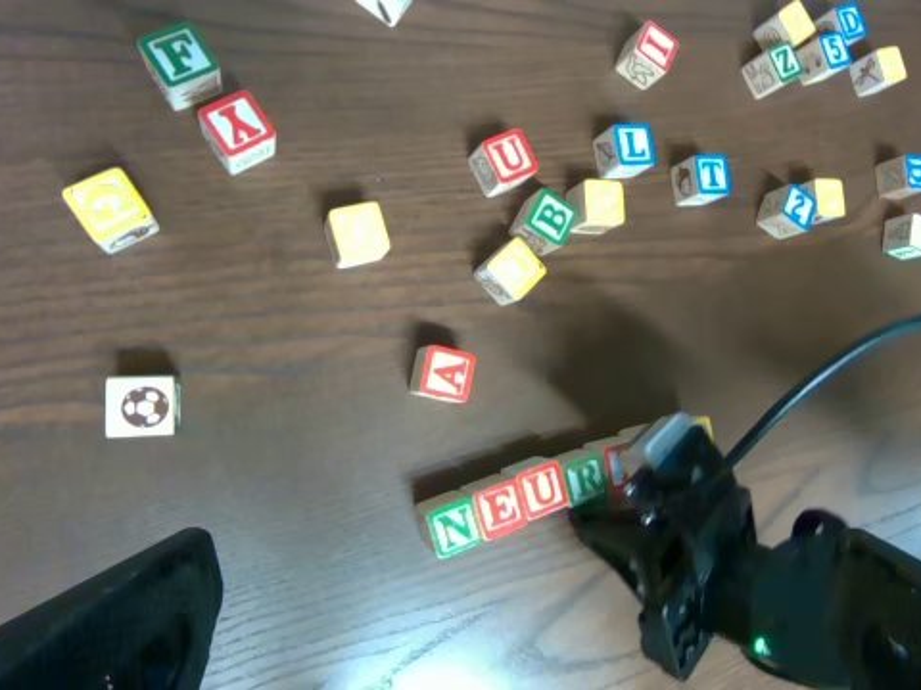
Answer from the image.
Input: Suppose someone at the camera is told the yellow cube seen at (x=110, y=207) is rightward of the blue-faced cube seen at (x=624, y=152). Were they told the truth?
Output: No
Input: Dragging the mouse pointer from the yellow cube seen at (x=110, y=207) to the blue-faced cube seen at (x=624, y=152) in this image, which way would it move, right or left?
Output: Right
